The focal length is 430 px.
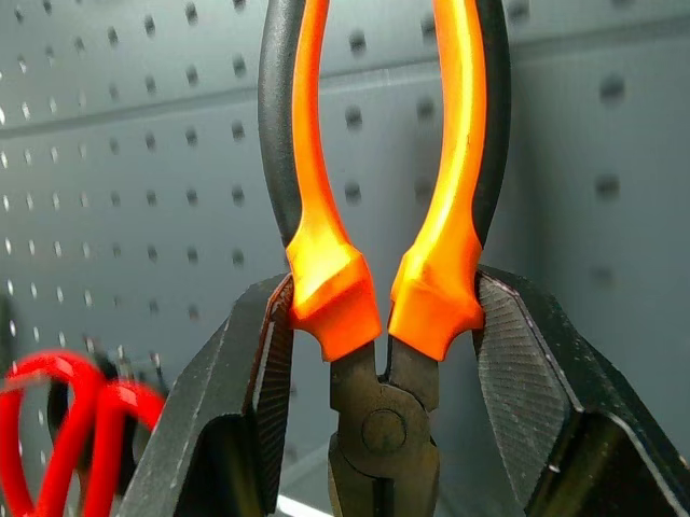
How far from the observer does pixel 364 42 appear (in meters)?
0.144

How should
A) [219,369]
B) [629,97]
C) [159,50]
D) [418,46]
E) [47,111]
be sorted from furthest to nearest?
[47,111] → [159,50] → [418,46] → [629,97] → [219,369]

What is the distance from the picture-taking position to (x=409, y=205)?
0.141 m

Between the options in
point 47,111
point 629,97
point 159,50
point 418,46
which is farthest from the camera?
point 47,111

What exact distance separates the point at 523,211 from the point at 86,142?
0.669 feet

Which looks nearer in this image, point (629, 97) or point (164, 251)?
point (629, 97)

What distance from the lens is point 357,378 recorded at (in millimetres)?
86

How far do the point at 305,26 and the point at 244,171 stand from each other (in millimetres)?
92

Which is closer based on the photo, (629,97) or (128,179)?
(629,97)

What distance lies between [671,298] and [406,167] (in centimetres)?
8.3

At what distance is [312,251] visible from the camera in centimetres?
8.3

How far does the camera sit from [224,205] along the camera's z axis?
17.2 cm

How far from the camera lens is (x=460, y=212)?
0.083 meters

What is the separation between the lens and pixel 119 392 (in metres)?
0.155

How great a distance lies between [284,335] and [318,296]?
0.010 meters

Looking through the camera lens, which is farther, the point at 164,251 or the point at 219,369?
the point at 164,251

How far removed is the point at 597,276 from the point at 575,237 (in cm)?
1.3

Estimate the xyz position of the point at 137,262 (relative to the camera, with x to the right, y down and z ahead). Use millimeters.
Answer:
(-95, 3, 197)

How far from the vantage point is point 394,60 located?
140mm

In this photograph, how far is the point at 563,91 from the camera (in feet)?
0.394

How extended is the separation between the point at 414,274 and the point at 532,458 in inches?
1.44

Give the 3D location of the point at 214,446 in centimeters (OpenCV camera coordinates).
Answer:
(-1.8, 2.7, 6.0)

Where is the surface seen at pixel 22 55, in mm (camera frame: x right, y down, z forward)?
(-175, -110, 230)
